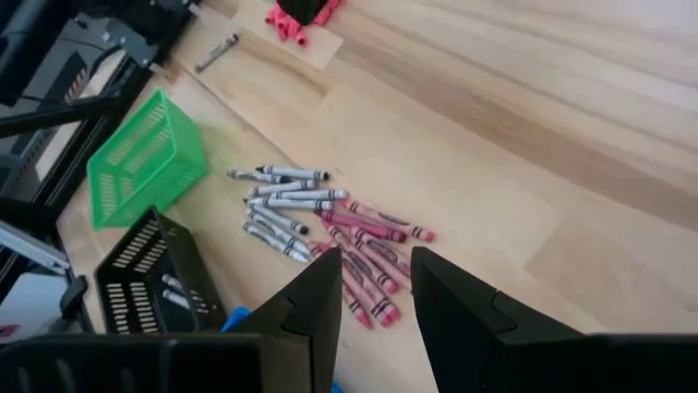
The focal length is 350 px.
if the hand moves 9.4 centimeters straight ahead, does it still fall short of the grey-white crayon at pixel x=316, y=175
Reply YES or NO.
YES
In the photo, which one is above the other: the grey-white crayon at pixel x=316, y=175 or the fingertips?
the grey-white crayon at pixel x=316, y=175
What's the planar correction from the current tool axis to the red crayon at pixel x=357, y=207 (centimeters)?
left 0.2 centimeters; down 5.9 centimeters
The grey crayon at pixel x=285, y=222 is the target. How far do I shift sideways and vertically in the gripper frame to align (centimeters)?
left 6.9 centimeters; down 8.3 centimeters
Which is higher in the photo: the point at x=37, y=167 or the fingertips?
the point at x=37, y=167
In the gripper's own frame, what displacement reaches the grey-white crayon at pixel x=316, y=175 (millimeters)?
left 39 millimeters; down 41 millimeters; forward 226 millimeters
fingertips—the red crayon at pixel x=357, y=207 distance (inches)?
7.8 inches
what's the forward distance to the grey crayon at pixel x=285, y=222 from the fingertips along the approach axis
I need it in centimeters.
21.1 centimeters
